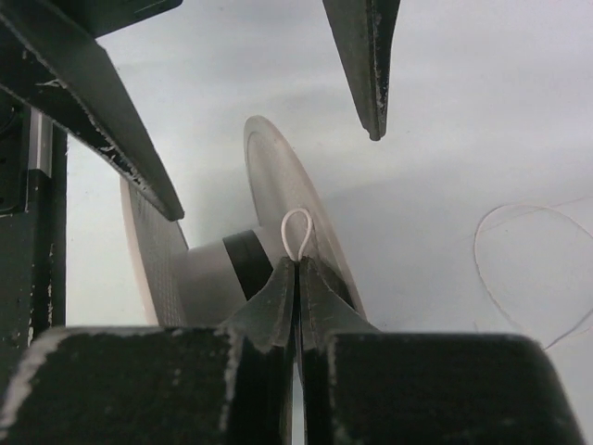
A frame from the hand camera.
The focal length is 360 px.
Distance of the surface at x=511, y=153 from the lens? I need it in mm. 392 millimetres
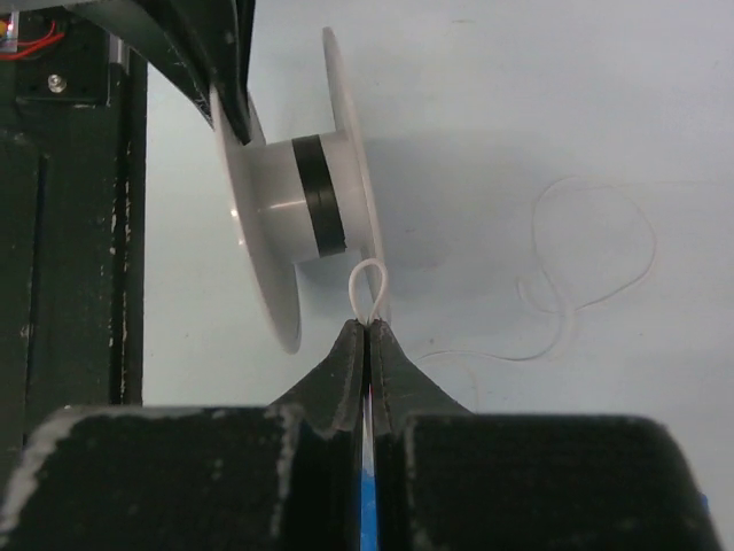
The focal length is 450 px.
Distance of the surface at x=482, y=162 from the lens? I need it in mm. 449 millimetres
